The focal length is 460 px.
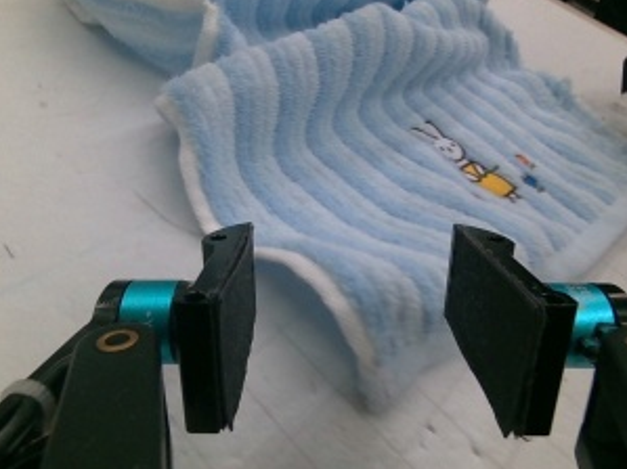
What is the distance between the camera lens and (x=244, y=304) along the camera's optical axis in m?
0.085

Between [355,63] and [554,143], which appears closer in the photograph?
[355,63]

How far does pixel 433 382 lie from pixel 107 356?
0.105 meters

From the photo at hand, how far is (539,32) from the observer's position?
0.386 m

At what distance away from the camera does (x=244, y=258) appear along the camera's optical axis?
0.284ft

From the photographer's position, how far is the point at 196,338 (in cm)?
7.0

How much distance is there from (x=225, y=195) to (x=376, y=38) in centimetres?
10.5

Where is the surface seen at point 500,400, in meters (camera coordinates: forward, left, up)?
(0.079, -0.033, -0.029)

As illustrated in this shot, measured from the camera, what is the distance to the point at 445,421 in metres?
0.133

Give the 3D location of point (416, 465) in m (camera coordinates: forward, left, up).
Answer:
(0.122, -0.028, -0.063)

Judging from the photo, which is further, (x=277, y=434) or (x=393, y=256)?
(x=393, y=256)

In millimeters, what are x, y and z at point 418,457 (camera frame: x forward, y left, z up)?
(124, -29, -61)

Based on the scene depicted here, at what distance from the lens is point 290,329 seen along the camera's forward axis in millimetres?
139

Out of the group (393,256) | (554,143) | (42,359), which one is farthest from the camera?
(554,143)

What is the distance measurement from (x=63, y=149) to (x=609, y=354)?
17.0cm

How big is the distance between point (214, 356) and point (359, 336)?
0.227 ft

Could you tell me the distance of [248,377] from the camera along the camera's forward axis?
0.126 m

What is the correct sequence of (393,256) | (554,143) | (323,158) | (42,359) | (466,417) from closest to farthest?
1. (42,359)
2. (466,417)
3. (393,256)
4. (323,158)
5. (554,143)

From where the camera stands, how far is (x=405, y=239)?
0.171 meters

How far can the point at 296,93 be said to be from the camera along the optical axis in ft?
0.604

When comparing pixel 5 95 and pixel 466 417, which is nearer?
pixel 466 417

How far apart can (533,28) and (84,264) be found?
0.406 metres

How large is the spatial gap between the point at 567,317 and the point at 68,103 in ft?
0.607
